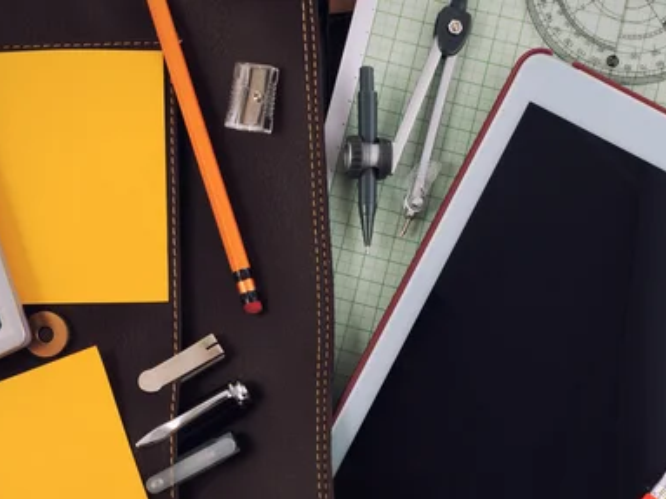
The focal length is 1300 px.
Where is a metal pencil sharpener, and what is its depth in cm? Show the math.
Position in the image: (253, 98)
Edges: (247, 131), (258, 65)
Apparent size = sqrt((258 - 247)^2 + (131 - 65)^2) = 67 px
Actual size ≈ 2.6 cm
Distance from the camera = focal length * actual size / apparent size = 1300 * 2.6 / 67 = 50.4 cm
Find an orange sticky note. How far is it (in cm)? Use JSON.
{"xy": [14, 473], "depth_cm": 48.8}
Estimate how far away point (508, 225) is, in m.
0.50
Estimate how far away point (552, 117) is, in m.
0.50
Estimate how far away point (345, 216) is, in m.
0.54
